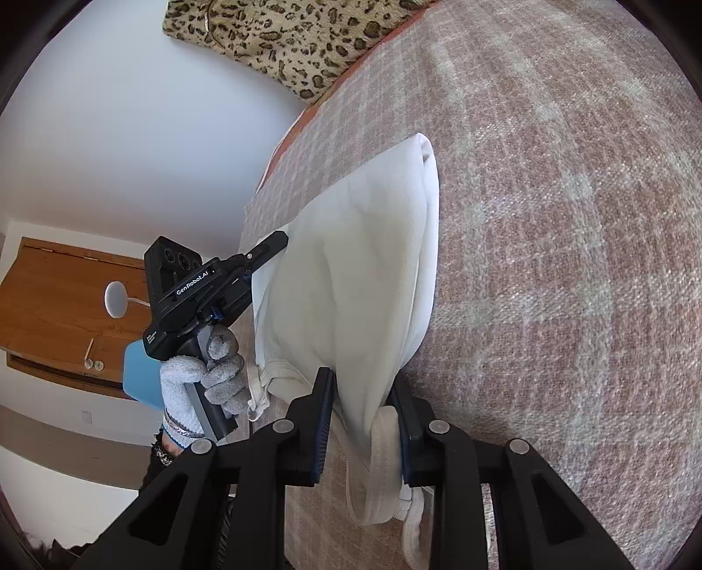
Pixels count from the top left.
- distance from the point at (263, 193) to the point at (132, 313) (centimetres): 128.9
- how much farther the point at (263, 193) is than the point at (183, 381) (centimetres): 27.4
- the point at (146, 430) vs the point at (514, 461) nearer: point at (514, 461)
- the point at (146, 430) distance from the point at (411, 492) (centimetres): 191.9
